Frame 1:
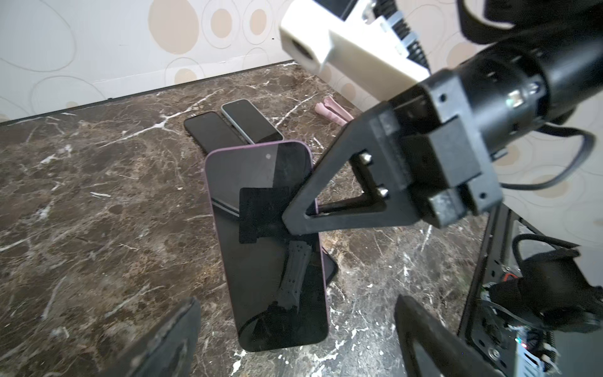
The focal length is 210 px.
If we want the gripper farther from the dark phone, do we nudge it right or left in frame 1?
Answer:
right
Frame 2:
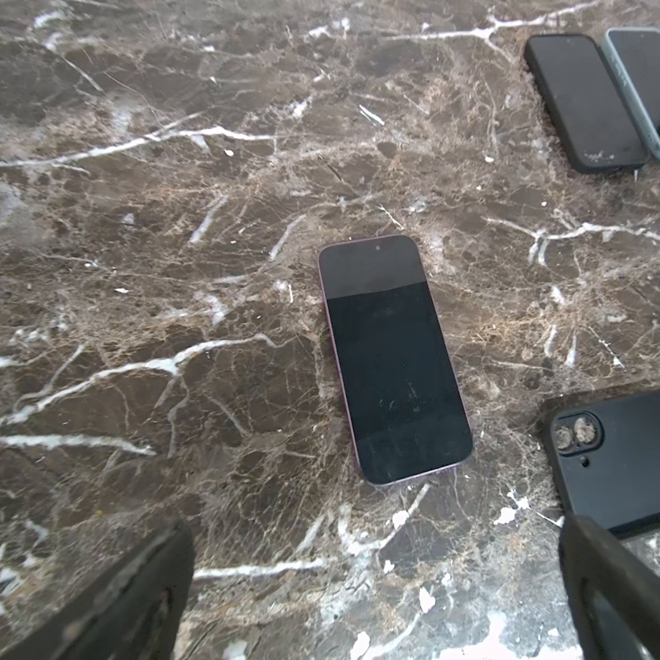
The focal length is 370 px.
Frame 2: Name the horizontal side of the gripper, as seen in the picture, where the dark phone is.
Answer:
right
